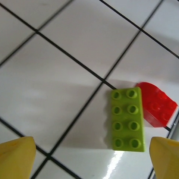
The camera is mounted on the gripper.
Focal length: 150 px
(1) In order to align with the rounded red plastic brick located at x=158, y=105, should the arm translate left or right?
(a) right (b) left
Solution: (a)
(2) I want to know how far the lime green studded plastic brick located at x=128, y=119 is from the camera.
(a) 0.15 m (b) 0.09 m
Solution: (a)
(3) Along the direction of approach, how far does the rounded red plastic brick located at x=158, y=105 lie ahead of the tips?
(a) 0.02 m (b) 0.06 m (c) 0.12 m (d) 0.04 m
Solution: (b)
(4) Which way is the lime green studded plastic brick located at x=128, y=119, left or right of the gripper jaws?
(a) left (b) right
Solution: (b)
